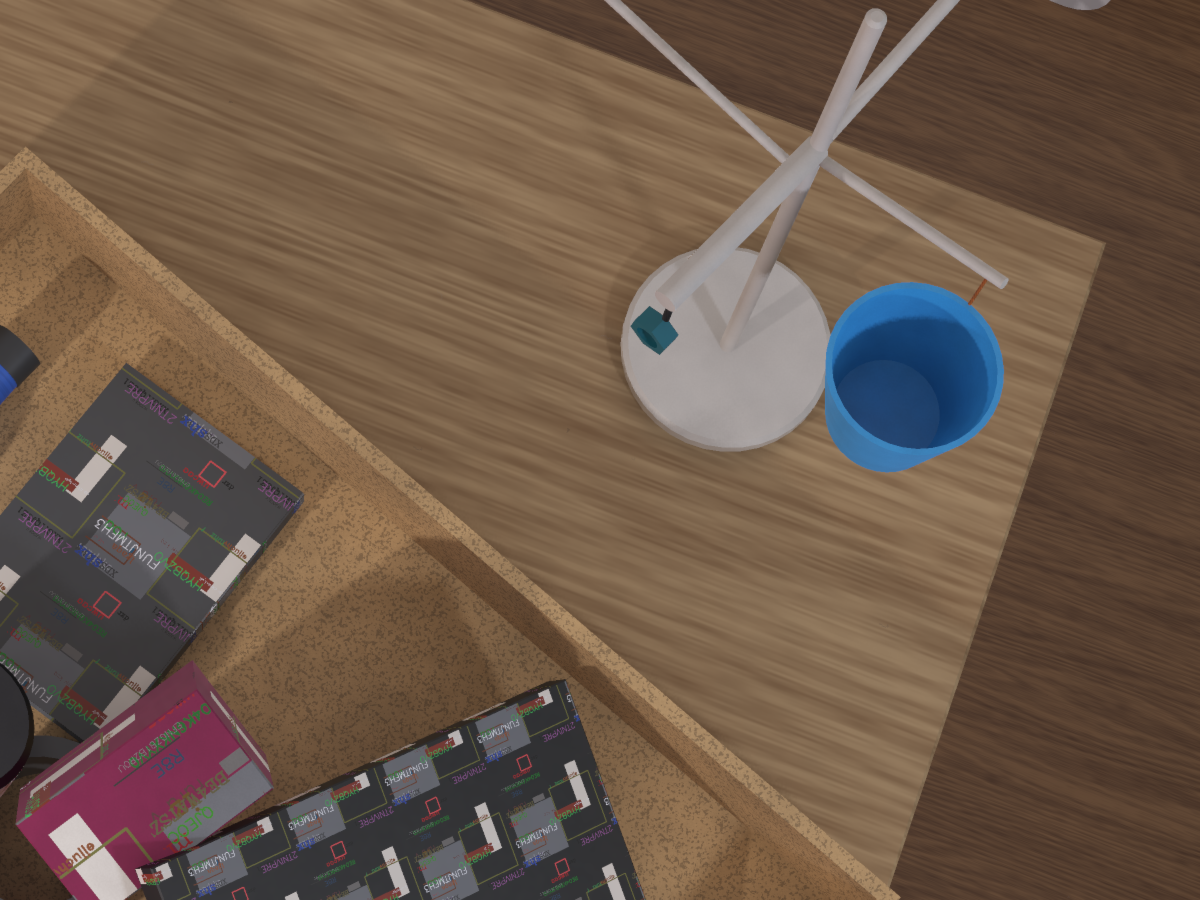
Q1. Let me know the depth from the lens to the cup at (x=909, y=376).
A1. 1.52m

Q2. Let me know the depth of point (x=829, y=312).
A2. 1.76m

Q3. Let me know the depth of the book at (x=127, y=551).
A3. 1.67m

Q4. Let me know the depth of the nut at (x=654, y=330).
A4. 1.46m

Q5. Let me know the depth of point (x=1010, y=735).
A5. 2.61m

